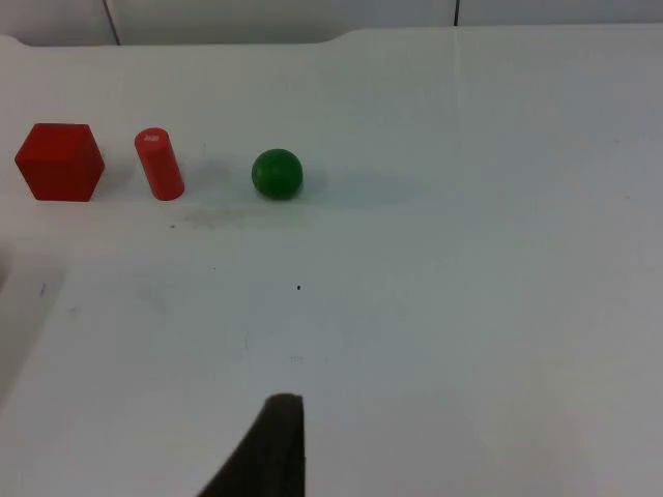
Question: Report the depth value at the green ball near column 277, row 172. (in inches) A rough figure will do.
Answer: Somewhere near 21 inches.

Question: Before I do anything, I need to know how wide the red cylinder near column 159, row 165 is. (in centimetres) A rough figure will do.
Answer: 3 centimetres

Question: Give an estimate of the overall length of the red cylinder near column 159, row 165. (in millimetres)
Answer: Maybe 66 millimetres.

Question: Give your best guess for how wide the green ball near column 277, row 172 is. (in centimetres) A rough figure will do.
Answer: Somewhere near 4 centimetres.

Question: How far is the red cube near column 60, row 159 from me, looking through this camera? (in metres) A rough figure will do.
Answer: That's 0.53 metres.

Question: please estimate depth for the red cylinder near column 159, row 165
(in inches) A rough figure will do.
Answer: Looks like 21 inches.

